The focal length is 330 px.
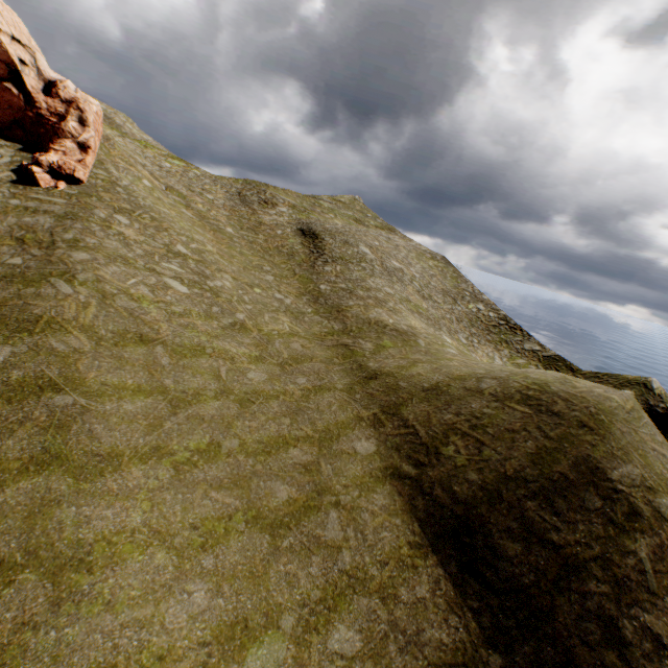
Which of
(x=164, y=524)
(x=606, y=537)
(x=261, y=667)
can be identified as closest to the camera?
(x=261, y=667)

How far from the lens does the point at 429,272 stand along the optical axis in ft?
151

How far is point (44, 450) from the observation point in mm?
11312

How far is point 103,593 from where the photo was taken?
9.05 metres

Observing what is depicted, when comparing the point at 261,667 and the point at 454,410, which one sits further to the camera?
the point at 454,410

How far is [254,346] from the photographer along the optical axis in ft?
68.1

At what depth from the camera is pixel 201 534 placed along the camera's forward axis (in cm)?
1119

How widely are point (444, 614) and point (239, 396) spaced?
11.8 m

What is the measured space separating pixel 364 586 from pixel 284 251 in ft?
99.5

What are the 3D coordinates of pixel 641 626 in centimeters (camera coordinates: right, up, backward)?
(936, -892, -1017)

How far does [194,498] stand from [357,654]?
7.11 meters

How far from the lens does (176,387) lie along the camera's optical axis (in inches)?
611

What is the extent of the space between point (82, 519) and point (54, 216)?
18.0 metres

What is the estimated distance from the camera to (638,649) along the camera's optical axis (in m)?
9.83

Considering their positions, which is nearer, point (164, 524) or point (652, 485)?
point (164, 524)

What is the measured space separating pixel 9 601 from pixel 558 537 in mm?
16483

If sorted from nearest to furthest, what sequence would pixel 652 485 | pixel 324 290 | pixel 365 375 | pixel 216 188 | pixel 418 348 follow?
pixel 652 485, pixel 365 375, pixel 418 348, pixel 324 290, pixel 216 188

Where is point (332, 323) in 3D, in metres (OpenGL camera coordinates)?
(-0.12, 0.86, -26.28)

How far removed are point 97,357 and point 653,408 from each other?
41.9 metres

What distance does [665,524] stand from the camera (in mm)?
12000

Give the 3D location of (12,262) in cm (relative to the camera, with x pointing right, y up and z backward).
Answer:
(-1562, 347, -1620)

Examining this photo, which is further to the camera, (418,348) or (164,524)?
(418,348)

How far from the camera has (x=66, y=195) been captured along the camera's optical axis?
21.5 m
